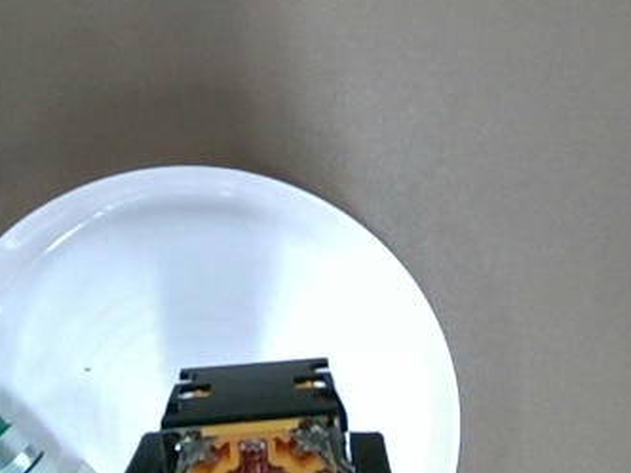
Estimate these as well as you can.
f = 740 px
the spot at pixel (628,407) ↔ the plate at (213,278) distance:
0.16 m.
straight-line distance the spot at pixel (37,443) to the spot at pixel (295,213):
0.12 m.
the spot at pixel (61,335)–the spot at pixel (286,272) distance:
0.08 m.
